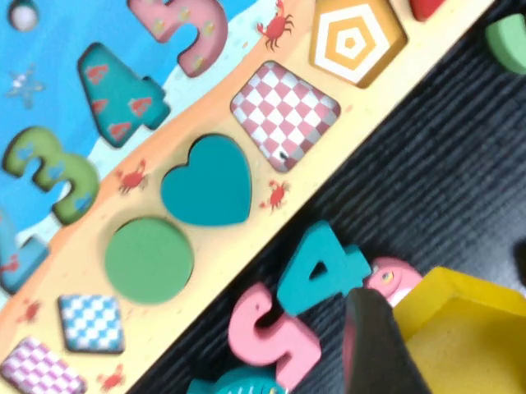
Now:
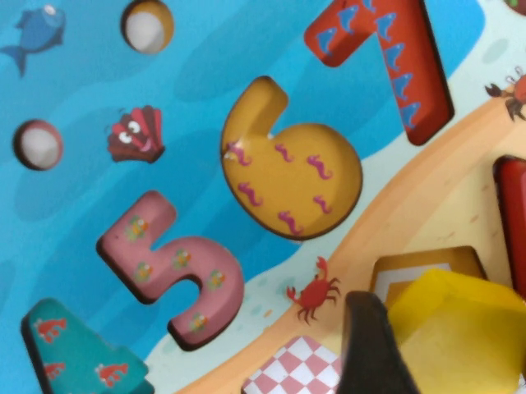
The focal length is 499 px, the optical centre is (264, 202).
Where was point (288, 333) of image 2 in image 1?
[260, 59]
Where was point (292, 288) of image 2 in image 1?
[261, 24]
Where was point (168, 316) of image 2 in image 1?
[177, 51]
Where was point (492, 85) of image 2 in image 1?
out of view
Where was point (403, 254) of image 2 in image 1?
out of view
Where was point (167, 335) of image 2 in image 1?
[177, 66]
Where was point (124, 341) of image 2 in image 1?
[148, 71]
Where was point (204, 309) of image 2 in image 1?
[201, 45]
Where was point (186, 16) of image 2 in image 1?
out of view
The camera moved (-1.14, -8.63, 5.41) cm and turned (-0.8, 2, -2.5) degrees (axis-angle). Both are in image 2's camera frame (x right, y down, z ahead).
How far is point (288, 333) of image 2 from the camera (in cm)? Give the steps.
Match in image 1: (260, 59)
Lens distortion: small
Corrected for the turn = (260, 59) rotated by (0.8, -2, 2.5) degrees = (249, 51)
Disparity in y = 51 - 333 = -282 px
Pixels from centre = 51 - 202 = -151 px
Depth = (focal length × move down - pixels from centre × move ahead) / disparity = (499 × (-8.63) - (-151) × 5.41) / (-282) = (-4306.37 - (-816.91)) / (-282) = -3489.46 / (-282) = 12.4 cm
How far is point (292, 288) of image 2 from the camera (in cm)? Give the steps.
Match in image 1: (261, 24)
Lens distortion: small
Corrected for the turn = (261, 24) rotated by (0.8, -2, 2.5) degrees = (251, 16)
Disparity in y = 16 - 288 = -272 px
Pixels from centre = 16 - 202 = -186 px
Depth = (focal length × move down - pixels from centre × move ahead) / disparity = (499 × (-8.63) - (-186) × 5.41) / (-272) = (-4306.37 - (-1006.26)) / (-272) = -3300.11 / (-272) = 12.1 cm
